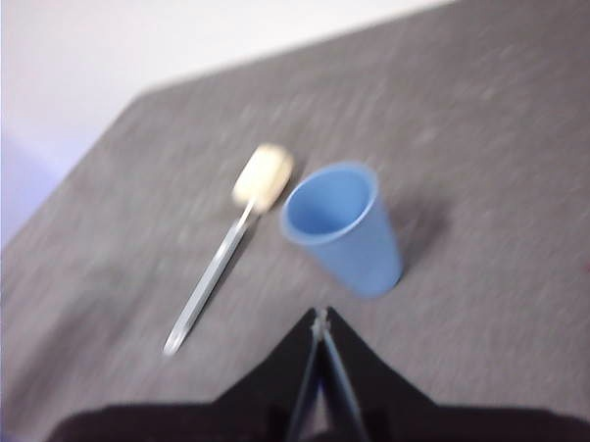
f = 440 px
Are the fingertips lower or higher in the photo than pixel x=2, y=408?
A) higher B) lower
A
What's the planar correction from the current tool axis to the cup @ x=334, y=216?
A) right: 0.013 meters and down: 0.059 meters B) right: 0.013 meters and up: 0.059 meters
A
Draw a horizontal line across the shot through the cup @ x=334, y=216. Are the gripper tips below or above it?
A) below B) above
A
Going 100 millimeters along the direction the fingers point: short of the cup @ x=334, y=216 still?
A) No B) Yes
B
